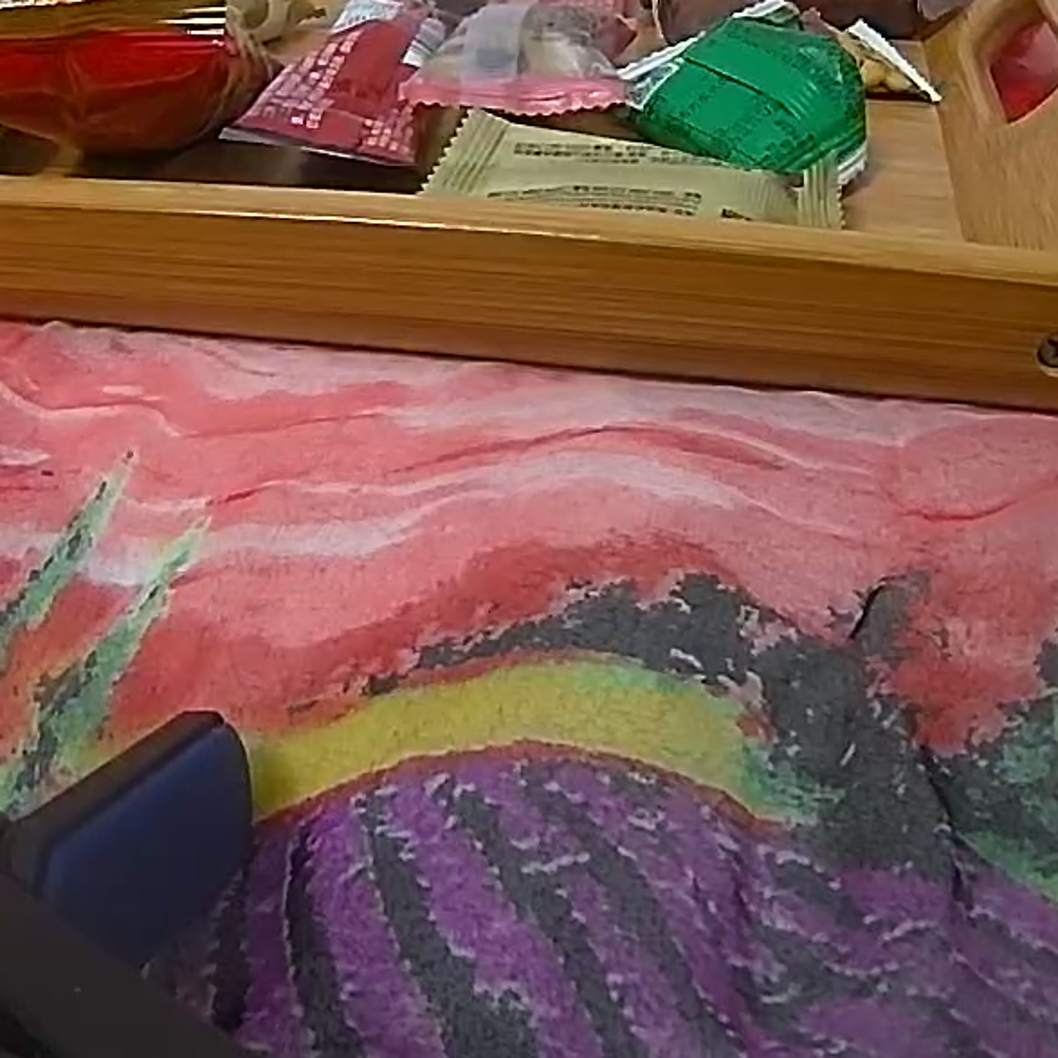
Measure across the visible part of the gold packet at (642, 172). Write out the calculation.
Physical size ≈ 7.5 cm
Edge pixels: (444, 152), (840, 193)
Apparent size = √((840 − 444)² + (193 − 152)²) = 398 px
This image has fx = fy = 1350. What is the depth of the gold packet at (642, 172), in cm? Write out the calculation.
Distance = focal length × physical size / apparent size = 1350 × 7.5 / 398 = 25.4 cm
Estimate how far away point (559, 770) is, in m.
0.155
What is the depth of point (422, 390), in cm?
21.6
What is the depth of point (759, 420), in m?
0.212
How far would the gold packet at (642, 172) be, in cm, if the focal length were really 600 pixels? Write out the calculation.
Distance = focal length × physical size / apparent size = 600 × 7.5 / 398 = 11.3 cm
